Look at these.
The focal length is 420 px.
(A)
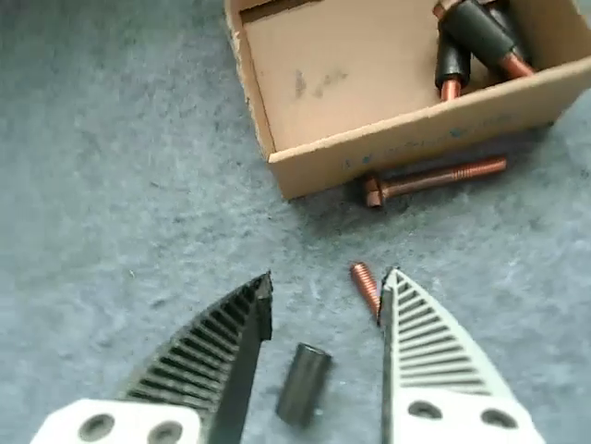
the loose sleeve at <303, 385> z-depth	18.9 cm.
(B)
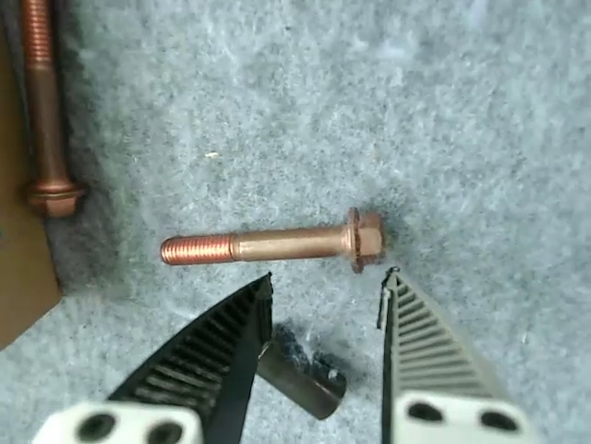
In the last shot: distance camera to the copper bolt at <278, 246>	13.5 cm.
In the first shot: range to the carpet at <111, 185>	25.6 cm.
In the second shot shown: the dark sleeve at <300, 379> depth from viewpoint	14.3 cm.
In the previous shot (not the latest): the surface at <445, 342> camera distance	9.5 cm.
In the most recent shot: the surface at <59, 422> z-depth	7.2 cm.
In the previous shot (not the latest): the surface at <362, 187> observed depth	22.4 cm.
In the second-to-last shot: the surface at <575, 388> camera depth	18.2 cm.
